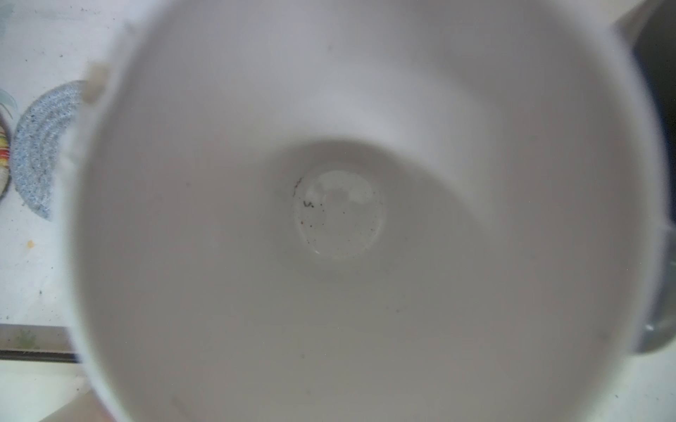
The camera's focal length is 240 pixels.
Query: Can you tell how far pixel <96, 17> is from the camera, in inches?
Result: 7.8 inches
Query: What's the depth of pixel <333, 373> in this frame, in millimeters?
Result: 76 millimeters
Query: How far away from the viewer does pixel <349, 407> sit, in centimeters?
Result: 6.3 centimeters
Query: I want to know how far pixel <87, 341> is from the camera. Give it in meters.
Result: 0.049 meters
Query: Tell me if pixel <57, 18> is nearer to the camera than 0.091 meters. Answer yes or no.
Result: No
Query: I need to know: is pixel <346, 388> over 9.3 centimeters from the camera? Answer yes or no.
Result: No
